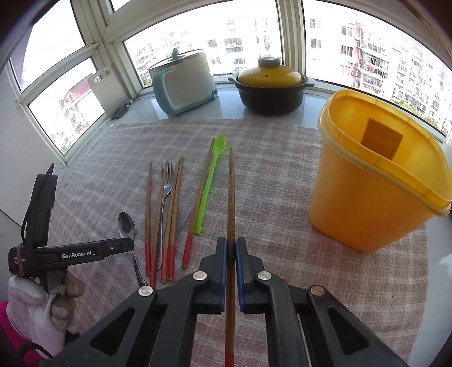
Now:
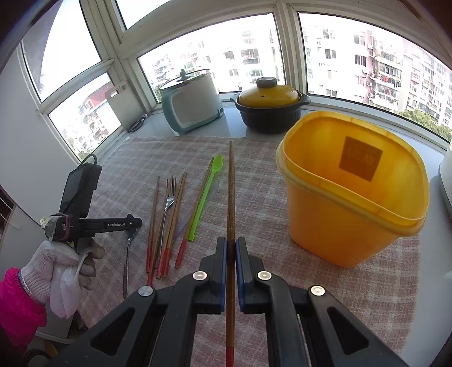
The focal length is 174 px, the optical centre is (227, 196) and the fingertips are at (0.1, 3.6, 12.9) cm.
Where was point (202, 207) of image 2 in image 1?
[207, 194]
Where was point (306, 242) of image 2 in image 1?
[329, 228]
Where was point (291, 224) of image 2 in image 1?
[313, 209]
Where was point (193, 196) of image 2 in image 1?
[194, 182]
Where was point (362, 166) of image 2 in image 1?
[383, 149]
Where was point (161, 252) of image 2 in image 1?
[163, 250]
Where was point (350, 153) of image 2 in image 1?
[372, 136]
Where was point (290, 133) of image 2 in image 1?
[329, 107]
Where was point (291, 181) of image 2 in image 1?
[343, 156]
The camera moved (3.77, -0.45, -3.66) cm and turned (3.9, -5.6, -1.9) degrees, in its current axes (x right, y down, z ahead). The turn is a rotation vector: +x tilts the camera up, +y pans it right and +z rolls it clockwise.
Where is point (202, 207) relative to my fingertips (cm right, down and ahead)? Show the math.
Same point in image 1: (207, 194)
Lens distortion: small
With the camera's turn undone = (207, 194) rotated by (-3.9, 5.6, 1.9) degrees = (224, 205)
Disparity in x = 224 - 202 = 22 px
Pixels from centre = 224 - 227 = -3 px
Depth = (focal length * move right - pixels from centre * move ahead) / disparity = (174 * 3.77 - (-3) * (-3.66)) / 22 = (655.98 - 10.98) / 22 = 645 / 22 = 29.3 cm
Right of the camera = (x - centre x) * depth / focal length = (202 - 227) * 29.3 / 174 = -4.2 cm
Down from the camera = (y - centre y) * depth / focal length = (207 - 196) * 29.3 / 174 = 1.9 cm
Offset = (right, down, depth) - fingertips = (-4.2, 1.9, 29.3) - (0.1, 3.6, 12.9) = (-4.3, -1.7, 16.4) cm
Between the fingers? no
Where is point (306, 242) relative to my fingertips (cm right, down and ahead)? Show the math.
Same point in image 1: (329, 228)
Lens distortion: too large to triangulate
Estimated depth ~ 18.8 cm
Right of the camera ~ 9.5 cm
Down from the camera ~ 5.5 cm
Offset = (right, down, depth) - fingertips = (9.5, 5.5, 18.8) - (0.1, 3.6, 12.9) = (9.4, 1.9, 5.9) cm
Between the fingers? no
